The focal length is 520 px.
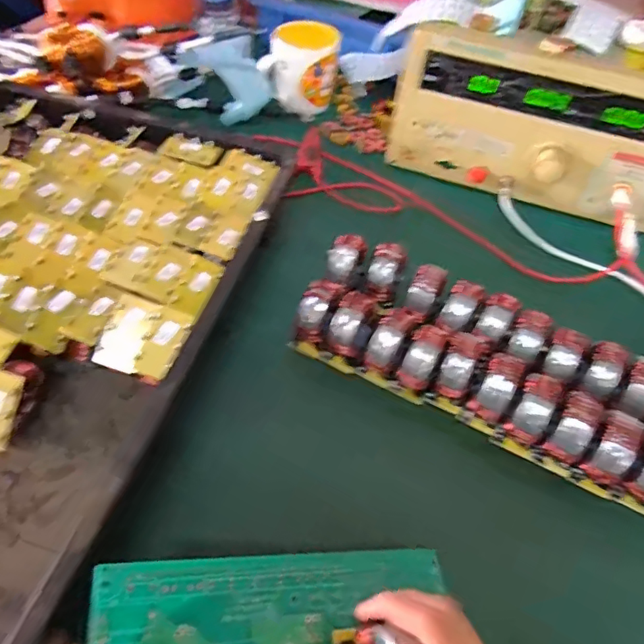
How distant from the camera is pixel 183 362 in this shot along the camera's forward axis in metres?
0.389

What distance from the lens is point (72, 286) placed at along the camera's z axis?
44.3 centimetres

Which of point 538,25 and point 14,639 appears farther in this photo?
point 538,25

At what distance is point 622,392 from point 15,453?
0.488 meters

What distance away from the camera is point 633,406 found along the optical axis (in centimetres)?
43.3

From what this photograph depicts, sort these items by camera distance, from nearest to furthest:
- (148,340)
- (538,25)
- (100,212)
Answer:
(148,340) < (100,212) < (538,25)

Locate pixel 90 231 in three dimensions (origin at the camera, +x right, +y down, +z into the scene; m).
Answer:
(-0.211, -0.082, 0.477)

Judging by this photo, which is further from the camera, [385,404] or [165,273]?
[385,404]

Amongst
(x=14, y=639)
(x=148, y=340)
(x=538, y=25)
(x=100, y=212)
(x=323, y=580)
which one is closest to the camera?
(x=14, y=639)

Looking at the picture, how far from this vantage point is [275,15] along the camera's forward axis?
0.811m

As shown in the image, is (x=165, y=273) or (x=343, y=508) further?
(x=343, y=508)

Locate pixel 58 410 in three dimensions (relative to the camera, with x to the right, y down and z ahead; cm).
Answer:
(-21.9, 7.3, 43.4)

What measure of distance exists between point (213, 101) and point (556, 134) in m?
0.437

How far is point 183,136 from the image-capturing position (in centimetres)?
56.8

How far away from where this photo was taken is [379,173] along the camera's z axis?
671mm

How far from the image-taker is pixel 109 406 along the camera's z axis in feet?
1.407

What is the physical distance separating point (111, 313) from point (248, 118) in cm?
37.4

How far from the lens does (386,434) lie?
0.530m

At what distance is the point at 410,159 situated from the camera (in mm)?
646

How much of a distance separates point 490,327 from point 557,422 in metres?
0.096

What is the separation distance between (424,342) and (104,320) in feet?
0.851

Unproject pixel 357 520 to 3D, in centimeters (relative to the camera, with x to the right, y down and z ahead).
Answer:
(3.5, 19.9, 52.3)

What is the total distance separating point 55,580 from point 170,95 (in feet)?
1.927
